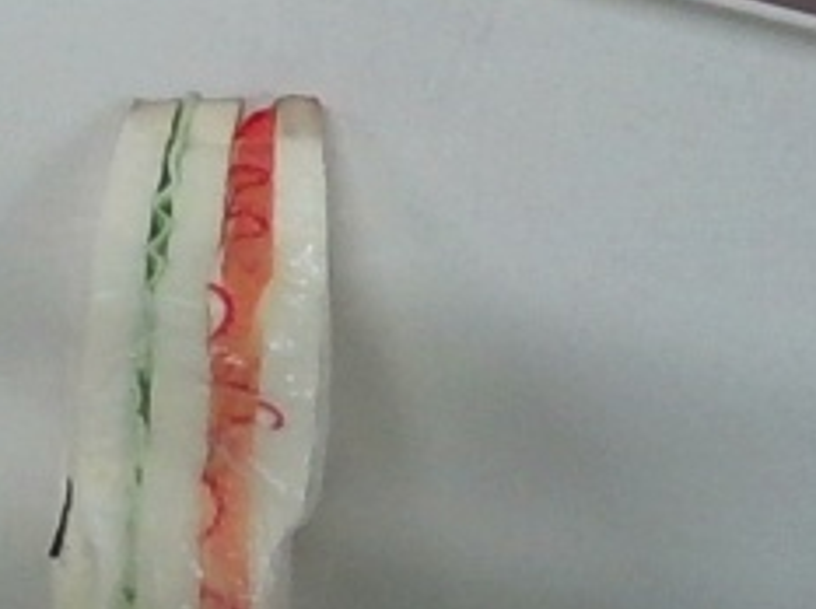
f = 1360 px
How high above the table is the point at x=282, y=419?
roughly 2.8 inches
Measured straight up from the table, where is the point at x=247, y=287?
roughly 2.1 inches
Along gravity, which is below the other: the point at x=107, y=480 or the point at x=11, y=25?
the point at x=11, y=25
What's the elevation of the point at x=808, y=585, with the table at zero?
roughly 0.0 inches
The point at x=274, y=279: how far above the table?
roughly 2.0 inches
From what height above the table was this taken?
roughly 12.9 inches
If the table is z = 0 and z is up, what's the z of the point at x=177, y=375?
roughly 2.6 inches
